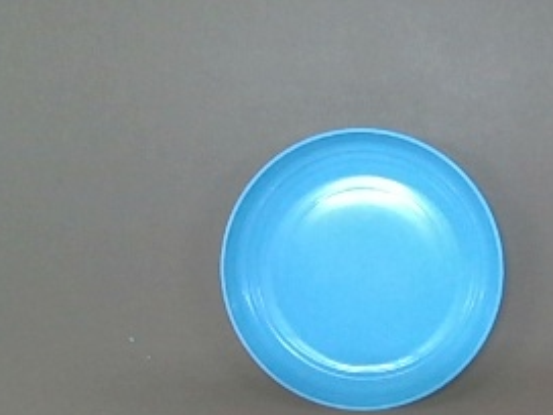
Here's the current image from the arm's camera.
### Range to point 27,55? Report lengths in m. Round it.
0.61 m.

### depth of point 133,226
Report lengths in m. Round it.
0.60 m.

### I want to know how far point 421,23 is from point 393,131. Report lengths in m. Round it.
0.08 m.

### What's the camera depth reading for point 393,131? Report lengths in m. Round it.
0.57 m.

